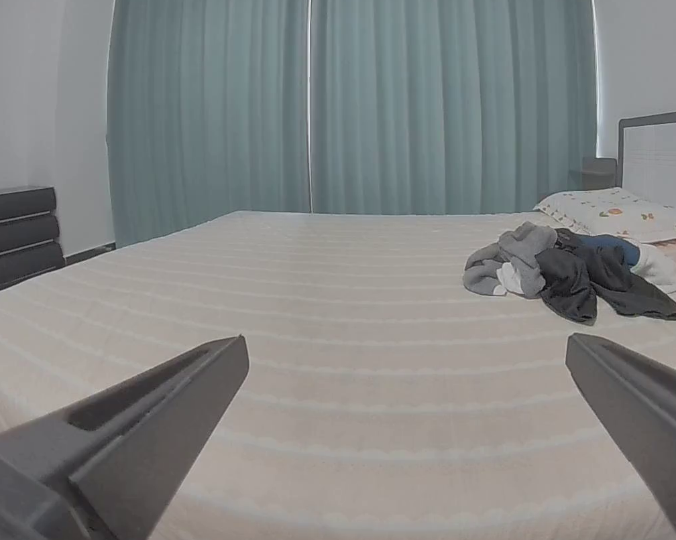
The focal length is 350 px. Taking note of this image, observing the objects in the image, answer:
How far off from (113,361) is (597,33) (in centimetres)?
239.0

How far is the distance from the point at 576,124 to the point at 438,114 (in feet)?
2.710

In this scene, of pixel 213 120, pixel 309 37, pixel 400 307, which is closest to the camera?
pixel 400 307

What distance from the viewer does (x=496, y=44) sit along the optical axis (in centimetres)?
148.4

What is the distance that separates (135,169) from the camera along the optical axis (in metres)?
2.311

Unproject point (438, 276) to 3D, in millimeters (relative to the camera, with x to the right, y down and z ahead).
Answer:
(244, 21, 840)

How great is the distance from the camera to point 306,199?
6.691 feet

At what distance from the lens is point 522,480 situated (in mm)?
301

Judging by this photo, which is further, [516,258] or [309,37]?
[309,37]

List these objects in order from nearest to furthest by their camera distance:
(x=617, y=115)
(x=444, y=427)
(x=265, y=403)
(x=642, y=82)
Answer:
(x=444, y=427) → (x=265, y=403) → (x=642, y=82) → (x=617, y=115)

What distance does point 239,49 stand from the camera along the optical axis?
1.843m

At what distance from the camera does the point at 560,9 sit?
1.309 m

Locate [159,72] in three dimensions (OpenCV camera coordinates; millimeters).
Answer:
(-1277, -1248, 2027)

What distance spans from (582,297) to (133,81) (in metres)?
2.825

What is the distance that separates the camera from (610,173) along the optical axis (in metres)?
1.361

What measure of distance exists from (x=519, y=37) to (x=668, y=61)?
0.879 m

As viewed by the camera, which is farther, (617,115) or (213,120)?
(213,120)

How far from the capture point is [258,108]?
6.349ft

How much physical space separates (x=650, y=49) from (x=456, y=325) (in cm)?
148.8

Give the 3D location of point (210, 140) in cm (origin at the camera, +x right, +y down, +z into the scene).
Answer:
(-83.2, -78.0, 208.0)

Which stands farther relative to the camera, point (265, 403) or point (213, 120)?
point (213, 120)

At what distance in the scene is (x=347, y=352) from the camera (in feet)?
1.864

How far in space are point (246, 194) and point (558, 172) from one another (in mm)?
1881
